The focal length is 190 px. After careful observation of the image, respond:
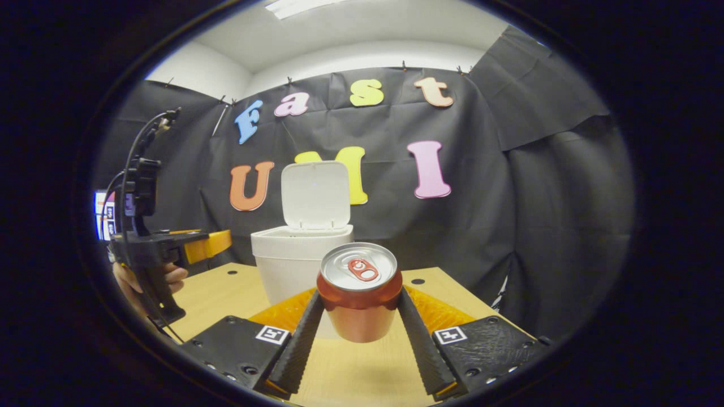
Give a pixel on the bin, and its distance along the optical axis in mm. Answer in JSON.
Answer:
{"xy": [299, 254], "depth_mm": 285}

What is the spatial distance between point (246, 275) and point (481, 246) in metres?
1.117

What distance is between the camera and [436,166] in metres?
0.735

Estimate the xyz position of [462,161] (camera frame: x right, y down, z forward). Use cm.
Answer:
(45.5, -25.1, 72.0)

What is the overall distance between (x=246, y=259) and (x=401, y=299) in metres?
1.009

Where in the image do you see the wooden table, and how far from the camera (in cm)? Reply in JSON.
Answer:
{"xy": [225, 294], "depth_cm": 43.7}

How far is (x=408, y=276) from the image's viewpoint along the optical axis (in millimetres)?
699

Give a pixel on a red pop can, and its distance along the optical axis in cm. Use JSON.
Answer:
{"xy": [360, 291], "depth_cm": 9.7}

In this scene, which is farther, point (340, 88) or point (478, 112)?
point (340, 88)

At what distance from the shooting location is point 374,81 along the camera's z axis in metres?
0.822

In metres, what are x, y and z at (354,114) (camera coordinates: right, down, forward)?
(-0.053, -0.576, 0.834)

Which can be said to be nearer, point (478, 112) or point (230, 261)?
point (478, 112)

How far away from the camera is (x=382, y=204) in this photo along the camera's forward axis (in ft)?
2.575

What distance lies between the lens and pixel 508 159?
2.082 feet

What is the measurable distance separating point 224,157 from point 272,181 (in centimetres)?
49.2

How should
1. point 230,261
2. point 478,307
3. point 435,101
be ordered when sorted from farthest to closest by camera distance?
point 230,261, point 435,101, point 478,307

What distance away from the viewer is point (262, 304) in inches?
17.11

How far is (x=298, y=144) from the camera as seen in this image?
84.5 cm

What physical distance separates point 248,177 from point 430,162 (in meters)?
0.961

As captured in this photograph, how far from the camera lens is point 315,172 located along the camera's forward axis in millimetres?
465
